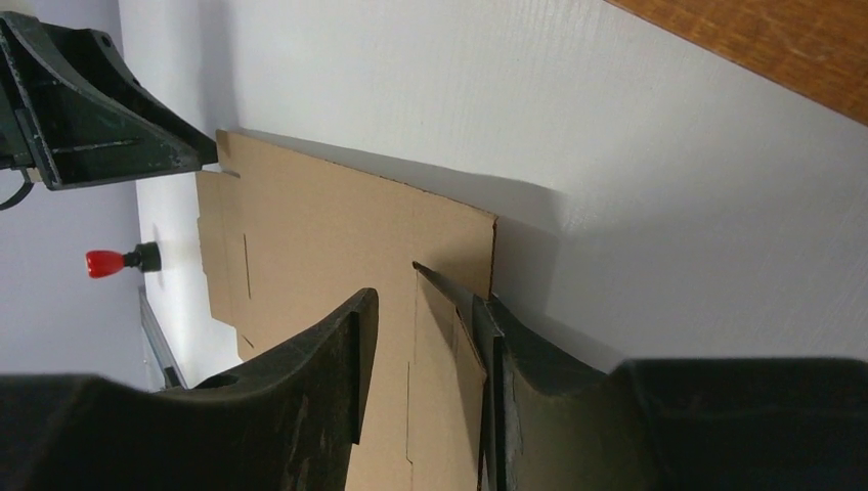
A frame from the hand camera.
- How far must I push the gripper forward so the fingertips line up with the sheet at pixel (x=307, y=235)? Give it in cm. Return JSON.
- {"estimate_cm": 7.3}
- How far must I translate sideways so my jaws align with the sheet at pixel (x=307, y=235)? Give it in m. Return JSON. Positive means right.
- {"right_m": -0.066}
